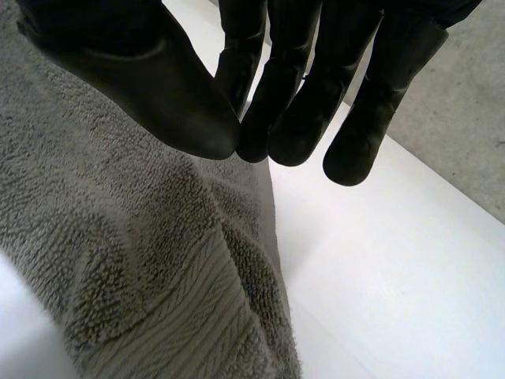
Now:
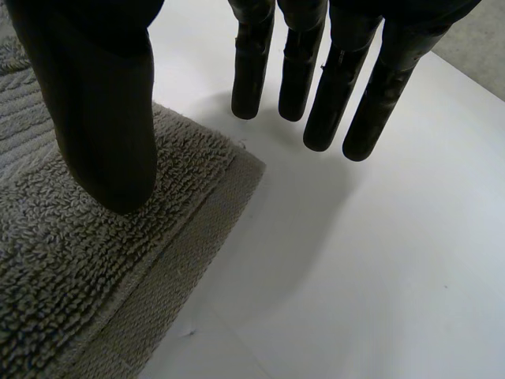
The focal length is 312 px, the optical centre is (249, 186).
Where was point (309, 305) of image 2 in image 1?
[339, 301]
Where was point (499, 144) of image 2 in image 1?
[431, 205]
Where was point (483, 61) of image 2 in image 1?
[417, 141]
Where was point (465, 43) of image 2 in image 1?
[404, 127]
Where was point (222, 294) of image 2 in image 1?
[299, 293]
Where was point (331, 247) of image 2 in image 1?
[343, 271]
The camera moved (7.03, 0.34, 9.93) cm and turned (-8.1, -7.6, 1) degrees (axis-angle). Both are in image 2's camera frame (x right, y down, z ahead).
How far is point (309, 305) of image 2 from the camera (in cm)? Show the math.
Same point in image 1: (339, 301)
Lens distortion: small
With the camera's turn undone = (339, 301) rotated by (8.1, 7.6, -1) degrees = (383, 255)
Shift in x = 383 - 309 = 74 px
Pixels from centre = 383 - 249 = 134 px
Depth = (focal length · move right - pixels from centre · move ahead) / shift = (312 · 7.03 - 134 · 9.93) / 74 = (2193.36 - 1330.62) / 74 = 862.74 / 74 = 11.7 cm
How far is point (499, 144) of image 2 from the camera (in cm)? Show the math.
Same point in image 1: (431, 205)
Lens distortion: small
With the camera's turn undone = (431, 205) rotated by (8.1, 7.6, -1) degrees = (492, 157)
Shift in y = 157 - 144 = 13 px
Pixels from centre = 157 - 186 = -29 px
Depth = (focal length · move down - pixels from centre · move ahead) / shift = (312 · 0.34 - (-29) · 9.93) / 13 = (106.08 - (-287.97)) / 13 = 394.05 / 13 = 30.3 cm
